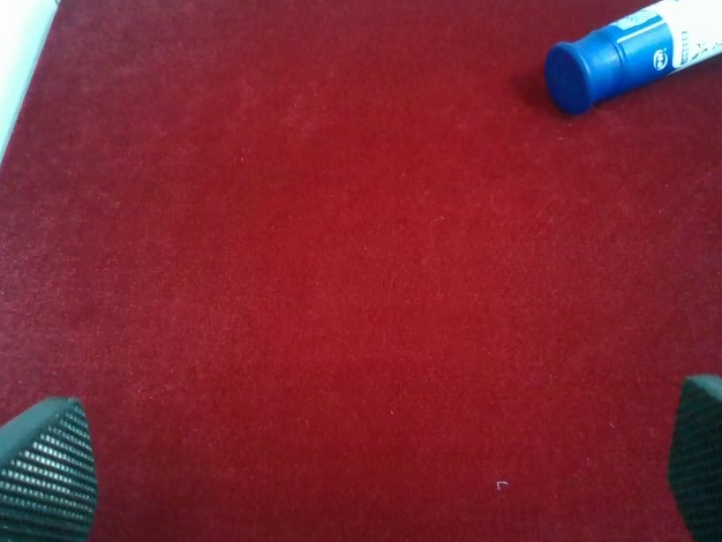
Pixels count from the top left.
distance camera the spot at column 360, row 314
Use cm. Depth: 40.7 centimeters.
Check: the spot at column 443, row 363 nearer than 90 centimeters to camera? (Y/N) Y
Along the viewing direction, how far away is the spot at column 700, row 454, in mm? 111 millimeters from the camera.
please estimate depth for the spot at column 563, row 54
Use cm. It's roughly 44.8 centimeters from the lens.
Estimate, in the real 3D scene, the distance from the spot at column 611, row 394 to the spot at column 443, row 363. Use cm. The distance is about 8.9 centimeters.
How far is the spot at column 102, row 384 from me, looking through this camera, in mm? 390 millimeters or so.
